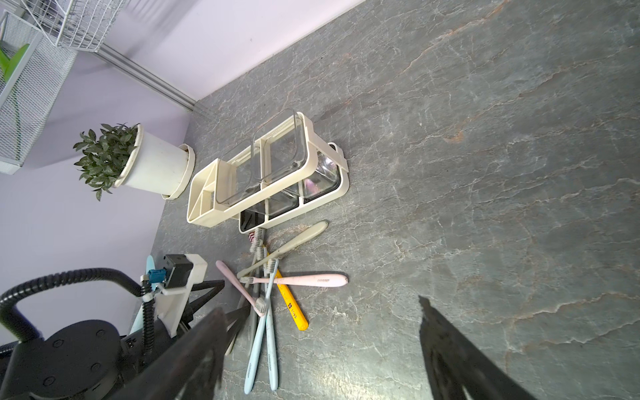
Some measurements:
In the left-right direction, the pink toothbrush @ 258,303 is displaced from the claw by 10.3 centimetres left.
The gripper's remaining advance to be level with the pink toothbrush @ 258,303 is 18.5 centimetres.
